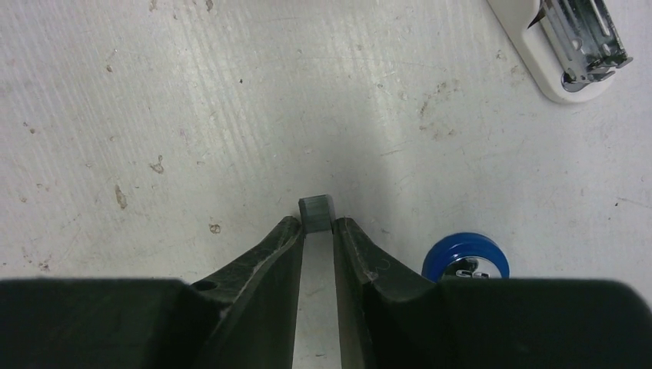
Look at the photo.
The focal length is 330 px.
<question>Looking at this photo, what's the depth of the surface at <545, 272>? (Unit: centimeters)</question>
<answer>15.4 centimeters</answer>
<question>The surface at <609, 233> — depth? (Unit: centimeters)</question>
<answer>14.9 centimeters</answer>
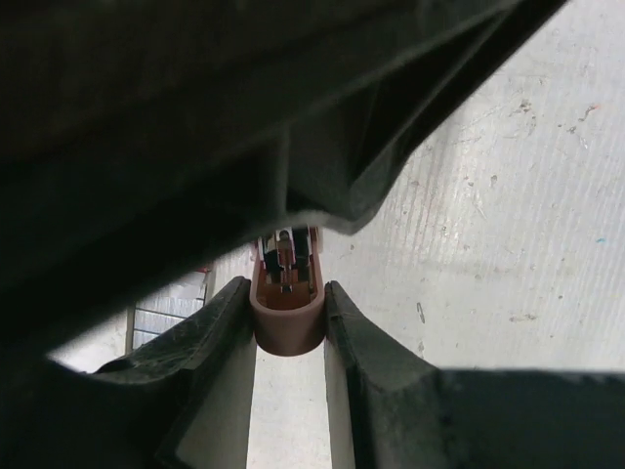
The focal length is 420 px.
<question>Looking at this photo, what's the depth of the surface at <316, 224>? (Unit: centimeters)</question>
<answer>8.6 centimeters</answer>
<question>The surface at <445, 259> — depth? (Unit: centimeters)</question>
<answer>21.5 centimeters</answer>
